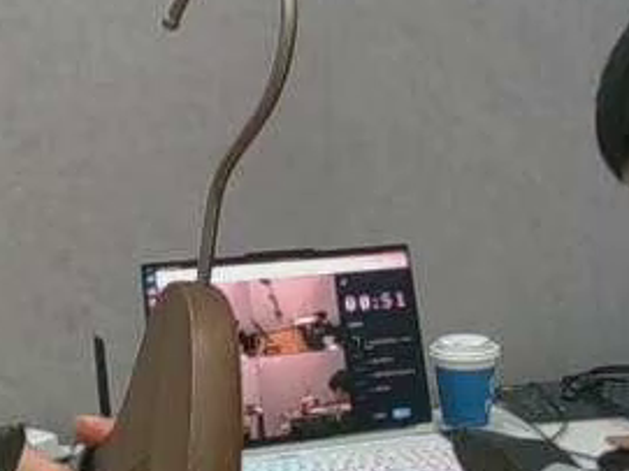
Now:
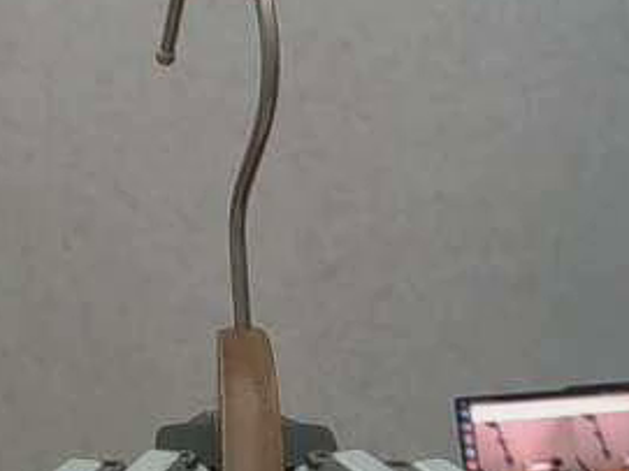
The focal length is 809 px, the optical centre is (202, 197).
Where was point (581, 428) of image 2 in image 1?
[257, 291]
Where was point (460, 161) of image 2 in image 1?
[164, 37]
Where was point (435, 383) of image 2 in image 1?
[129, 254]
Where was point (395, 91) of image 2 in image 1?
out of view
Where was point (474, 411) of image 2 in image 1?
[151, 270]
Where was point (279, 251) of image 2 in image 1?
out of view
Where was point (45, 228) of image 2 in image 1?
out of view
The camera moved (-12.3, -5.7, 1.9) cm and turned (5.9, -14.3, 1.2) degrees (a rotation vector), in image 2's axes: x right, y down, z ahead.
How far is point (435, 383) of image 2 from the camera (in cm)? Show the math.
Match in image 1: (129, 254)
Lens distortion: small
With the camera's turn undone = (129, 254) rotated by (-5.9, 14.3, -1.2) degrees = (335, 339)
Parallax in x = 335 - 435 = -100 px
Pixels from centre = 335 - 202 = 133 px
Depth = (focal length * move right - pixels from centre * move ahead) / parallax = (809 * (-12.3) - 133 * 1.9) / (-100) = (-9950.7 - 252.7) / (-100) = -10203.4 / (-100) = 102.0 cm
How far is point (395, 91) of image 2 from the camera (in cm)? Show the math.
Match in image 1: out of view, so can't triangulate
Depth: about 107.2 cm
